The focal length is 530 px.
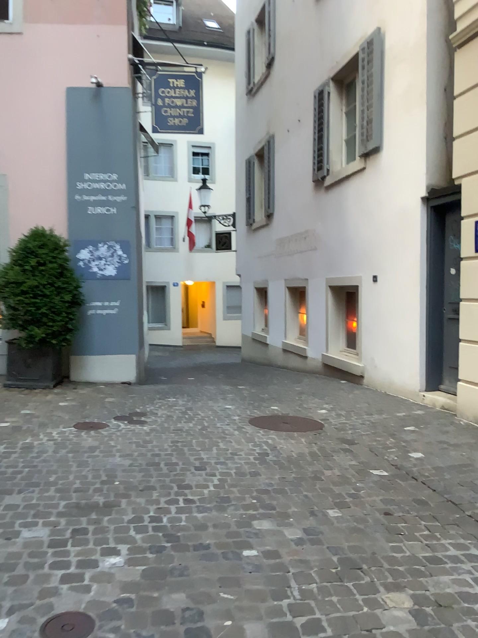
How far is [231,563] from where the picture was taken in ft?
7.58

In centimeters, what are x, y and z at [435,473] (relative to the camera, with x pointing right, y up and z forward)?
(133, -108, 353)

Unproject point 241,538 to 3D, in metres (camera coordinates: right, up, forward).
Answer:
(0.02, -1.09, 2.55)

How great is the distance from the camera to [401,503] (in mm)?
3037

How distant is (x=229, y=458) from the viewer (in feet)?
12.3

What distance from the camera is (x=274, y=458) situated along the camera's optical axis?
3.78 meters

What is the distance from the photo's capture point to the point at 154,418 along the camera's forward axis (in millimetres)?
4914

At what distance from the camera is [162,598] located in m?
2.03

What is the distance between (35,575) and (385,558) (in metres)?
1.53

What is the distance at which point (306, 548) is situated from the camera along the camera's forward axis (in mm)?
2477

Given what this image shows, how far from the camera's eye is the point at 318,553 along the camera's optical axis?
2.44m

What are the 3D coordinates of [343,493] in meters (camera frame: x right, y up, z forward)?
(0.63, -1.08, 3.15)

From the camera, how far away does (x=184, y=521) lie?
2699mm

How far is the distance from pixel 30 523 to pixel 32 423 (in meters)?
2.05
